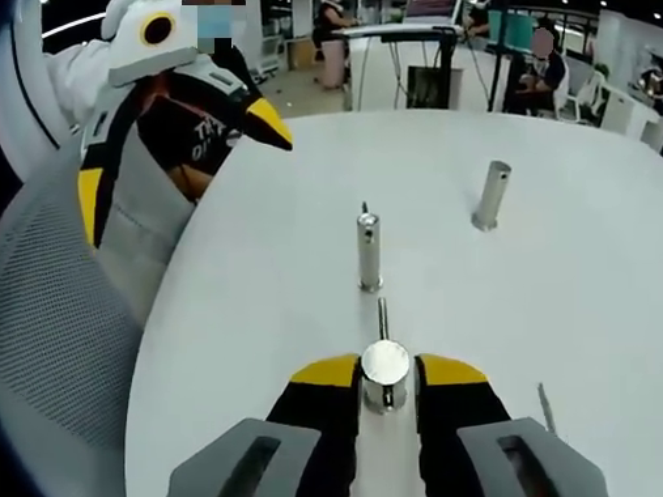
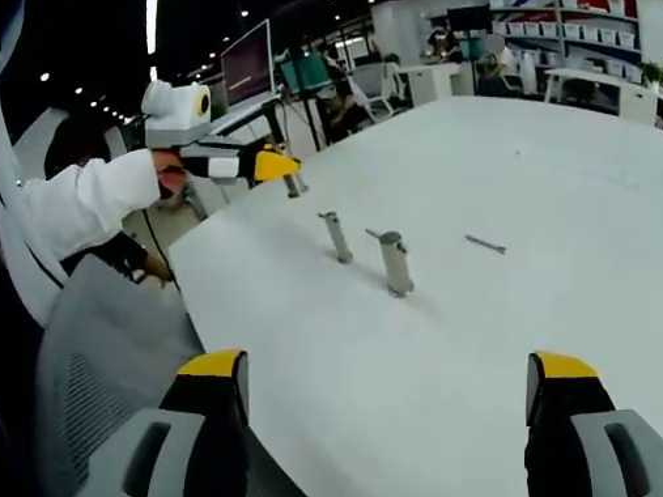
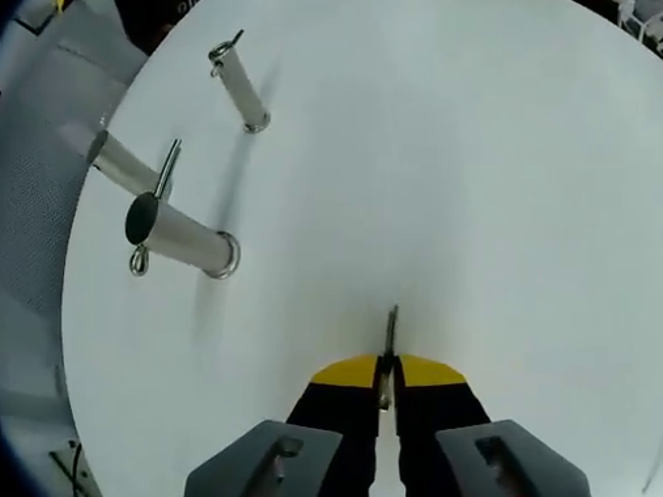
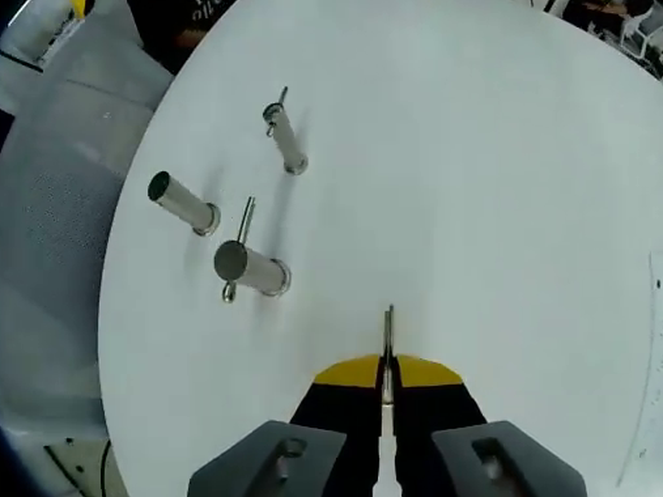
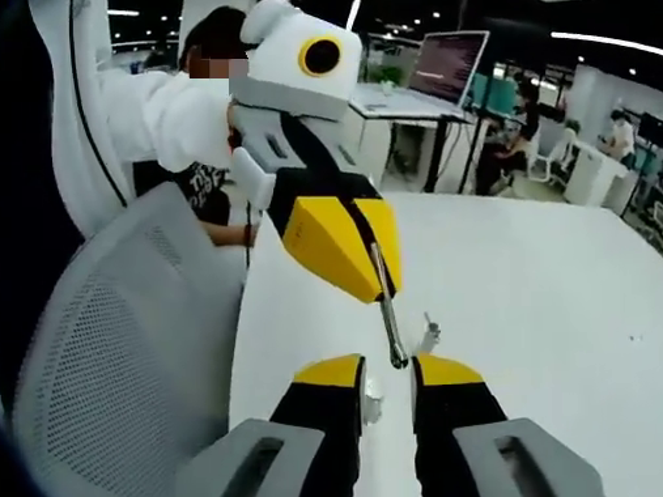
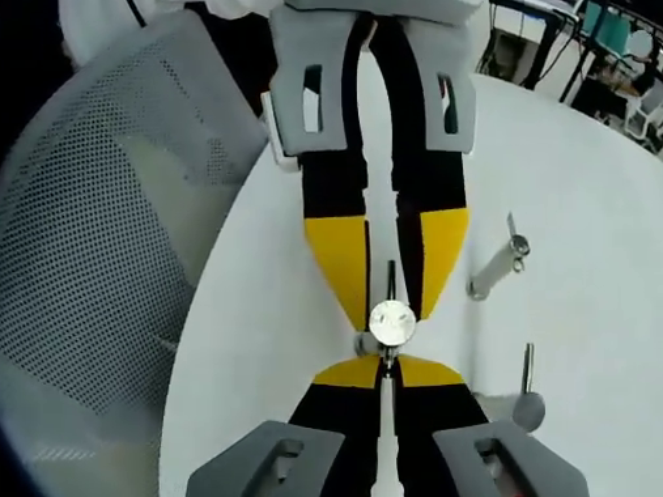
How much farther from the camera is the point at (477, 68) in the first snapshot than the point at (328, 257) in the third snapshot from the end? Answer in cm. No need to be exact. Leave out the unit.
123
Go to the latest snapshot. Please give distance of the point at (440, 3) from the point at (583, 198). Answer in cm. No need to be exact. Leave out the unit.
29
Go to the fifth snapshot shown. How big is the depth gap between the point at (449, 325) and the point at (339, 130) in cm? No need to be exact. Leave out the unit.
13
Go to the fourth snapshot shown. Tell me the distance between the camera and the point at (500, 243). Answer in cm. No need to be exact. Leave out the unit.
17
